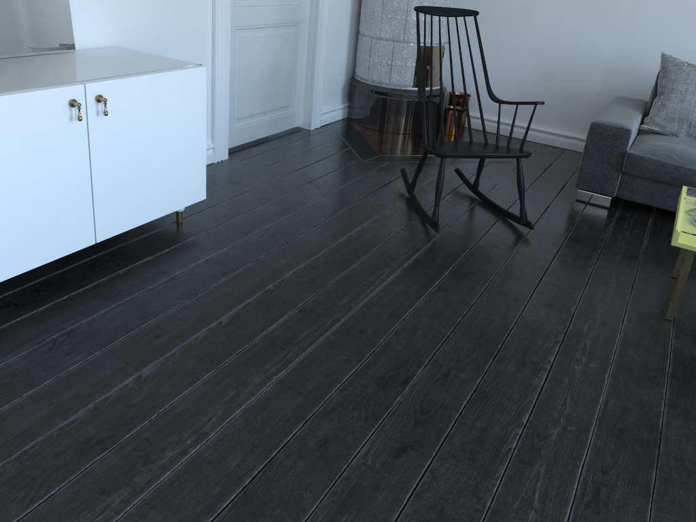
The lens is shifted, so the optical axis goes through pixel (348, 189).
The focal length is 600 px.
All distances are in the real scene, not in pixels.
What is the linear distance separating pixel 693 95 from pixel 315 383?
2.92 m

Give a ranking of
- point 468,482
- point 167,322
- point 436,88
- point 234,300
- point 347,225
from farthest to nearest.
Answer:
point 436,88, point 347,225, point 234,300, point 167,322, point 468,482

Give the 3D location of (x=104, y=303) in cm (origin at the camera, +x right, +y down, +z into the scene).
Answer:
(-86, 40, 212)

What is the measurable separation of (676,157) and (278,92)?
2460 millimetres

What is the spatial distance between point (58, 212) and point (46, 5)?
0.91 meters

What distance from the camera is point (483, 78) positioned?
4.77 m

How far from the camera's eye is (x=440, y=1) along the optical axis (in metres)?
4.29

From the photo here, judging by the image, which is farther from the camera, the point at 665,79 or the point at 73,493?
the point at 665,79

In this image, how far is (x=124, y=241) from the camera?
8.41ft

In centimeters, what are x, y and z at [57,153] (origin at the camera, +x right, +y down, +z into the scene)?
(-99, -12, 203)

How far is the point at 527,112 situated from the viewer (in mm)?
4667

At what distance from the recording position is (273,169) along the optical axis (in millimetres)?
3569

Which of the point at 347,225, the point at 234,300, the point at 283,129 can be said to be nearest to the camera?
the point at 234,300

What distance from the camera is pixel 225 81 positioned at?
3.48m

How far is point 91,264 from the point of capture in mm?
2359

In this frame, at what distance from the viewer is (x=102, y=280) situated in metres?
2.27

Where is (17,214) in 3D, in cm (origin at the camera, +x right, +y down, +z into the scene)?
(-108, 8, 196)

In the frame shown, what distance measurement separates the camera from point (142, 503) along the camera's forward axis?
4.54ft

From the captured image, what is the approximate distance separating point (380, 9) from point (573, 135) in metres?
1.73

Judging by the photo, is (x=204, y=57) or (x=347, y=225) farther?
(x=204, y=57)

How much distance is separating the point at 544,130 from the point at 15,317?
12.5 ft

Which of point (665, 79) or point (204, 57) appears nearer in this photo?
point (204, 57)

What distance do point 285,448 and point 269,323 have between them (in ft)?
1.87
